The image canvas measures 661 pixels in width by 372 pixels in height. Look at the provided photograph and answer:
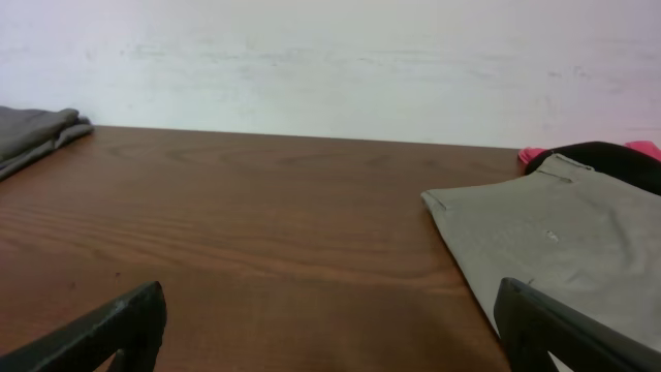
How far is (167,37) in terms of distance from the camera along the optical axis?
1.818 feet

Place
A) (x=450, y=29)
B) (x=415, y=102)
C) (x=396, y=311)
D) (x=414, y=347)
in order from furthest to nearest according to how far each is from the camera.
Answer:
1. (x=415, y=102)
2. (x=450, y=29)
3. (x=396, y=311)
4. (x=414, y=347)

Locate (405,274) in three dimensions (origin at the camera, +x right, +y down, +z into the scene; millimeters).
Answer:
(78, 90, 336)

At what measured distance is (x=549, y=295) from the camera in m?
0.287

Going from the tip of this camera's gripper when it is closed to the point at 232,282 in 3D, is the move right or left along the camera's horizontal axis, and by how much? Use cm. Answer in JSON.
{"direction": "left", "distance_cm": 9.2}

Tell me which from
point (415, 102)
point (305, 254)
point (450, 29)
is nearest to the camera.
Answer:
point (305, 254)

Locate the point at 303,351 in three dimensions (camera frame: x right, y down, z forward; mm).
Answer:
(-19, 132, 264)

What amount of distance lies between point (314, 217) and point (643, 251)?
32.7 centimetres

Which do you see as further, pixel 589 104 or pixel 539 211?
pixel 589 104

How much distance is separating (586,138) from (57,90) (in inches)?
37.62

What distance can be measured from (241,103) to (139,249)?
32.1 centimetres

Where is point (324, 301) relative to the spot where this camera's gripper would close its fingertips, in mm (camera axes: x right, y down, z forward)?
(-2, 72, 212)

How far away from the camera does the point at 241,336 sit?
0.903 ft

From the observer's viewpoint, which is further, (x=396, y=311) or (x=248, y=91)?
(x=248, y=91)

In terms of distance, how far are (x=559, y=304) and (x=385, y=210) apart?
1.163ft

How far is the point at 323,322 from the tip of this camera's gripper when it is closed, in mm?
210

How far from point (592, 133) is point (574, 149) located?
0.101 m

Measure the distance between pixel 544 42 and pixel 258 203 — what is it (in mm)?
483

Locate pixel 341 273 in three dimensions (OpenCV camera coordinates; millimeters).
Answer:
(14, 89, 337)

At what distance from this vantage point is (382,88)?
1.816 ft

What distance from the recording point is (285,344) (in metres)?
0.270

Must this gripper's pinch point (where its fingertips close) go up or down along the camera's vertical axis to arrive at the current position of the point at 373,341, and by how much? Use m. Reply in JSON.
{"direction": "down", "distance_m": 0.093}

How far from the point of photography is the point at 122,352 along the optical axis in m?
0.085

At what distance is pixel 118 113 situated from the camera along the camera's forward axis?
2.086 feet

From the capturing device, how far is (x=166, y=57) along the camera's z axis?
571 mm

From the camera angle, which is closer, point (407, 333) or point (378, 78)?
point (407, 333)

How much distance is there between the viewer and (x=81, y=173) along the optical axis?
503mm
